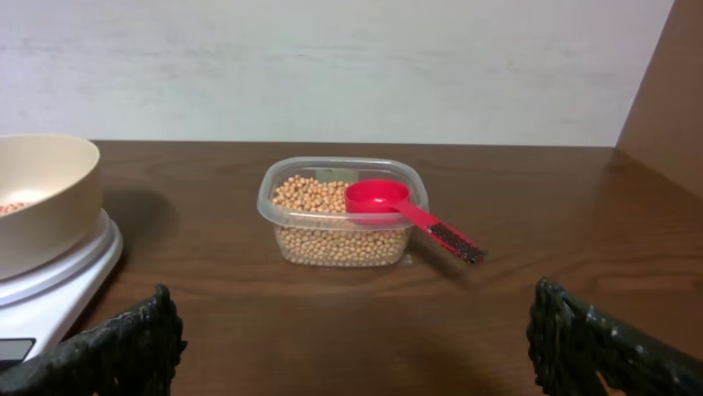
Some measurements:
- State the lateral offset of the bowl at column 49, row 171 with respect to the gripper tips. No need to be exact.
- 30 cm to the left, more or less.
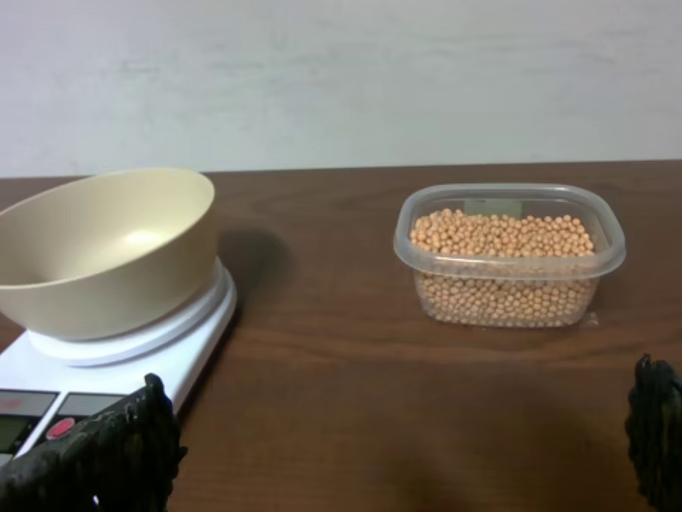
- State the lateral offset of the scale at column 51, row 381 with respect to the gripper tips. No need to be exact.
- 23 cm to the left, more or less.
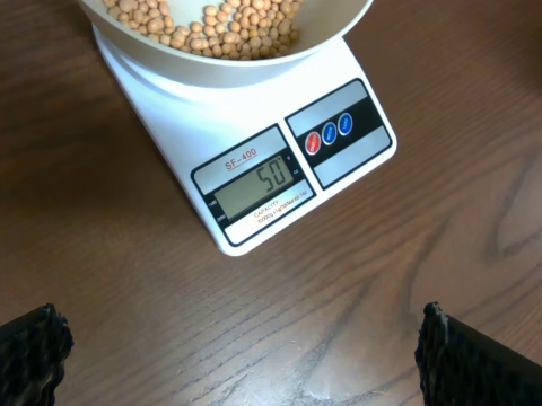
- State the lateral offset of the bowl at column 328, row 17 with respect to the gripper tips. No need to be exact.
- 4 cm to the right, more or less.
